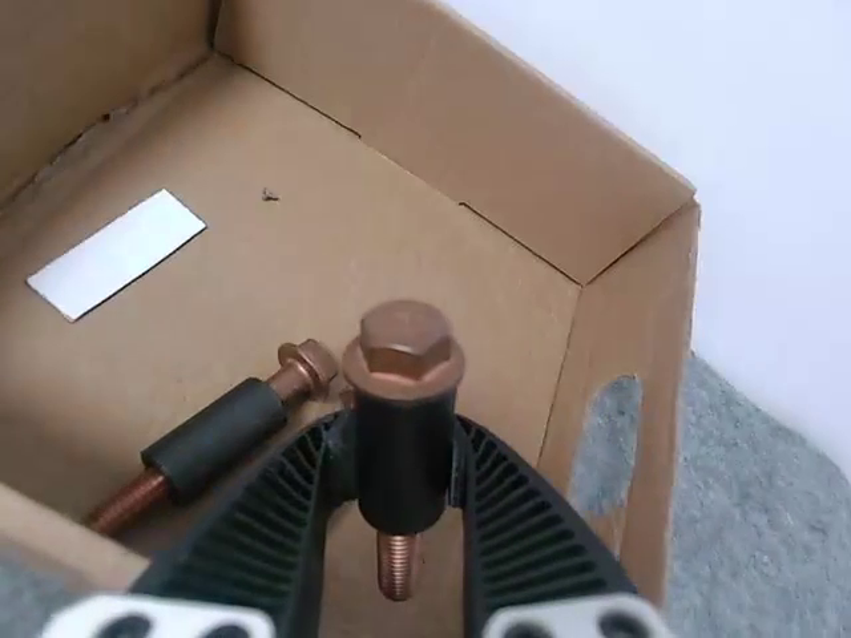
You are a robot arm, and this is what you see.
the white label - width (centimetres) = 1.8
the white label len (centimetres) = 4.9
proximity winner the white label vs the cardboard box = white label
